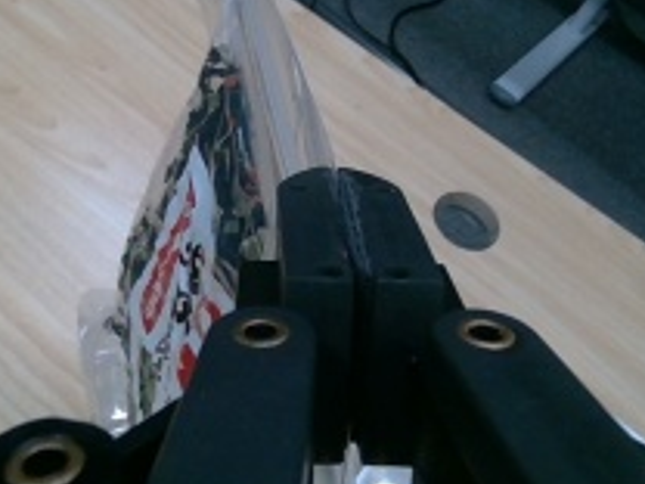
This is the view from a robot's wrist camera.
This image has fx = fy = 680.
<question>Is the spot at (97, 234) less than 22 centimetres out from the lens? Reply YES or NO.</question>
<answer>NO.</answer>
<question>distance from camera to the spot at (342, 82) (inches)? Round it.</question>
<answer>21 inches.</answer>
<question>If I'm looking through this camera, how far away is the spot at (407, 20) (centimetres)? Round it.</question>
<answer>149 centimetres.</answer>
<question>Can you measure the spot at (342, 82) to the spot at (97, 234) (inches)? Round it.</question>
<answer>9 inches.</answer>
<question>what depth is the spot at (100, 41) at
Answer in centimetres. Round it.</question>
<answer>49 centimetres.</answer>
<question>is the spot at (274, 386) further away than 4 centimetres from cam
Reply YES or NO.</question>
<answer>YES.</answer>
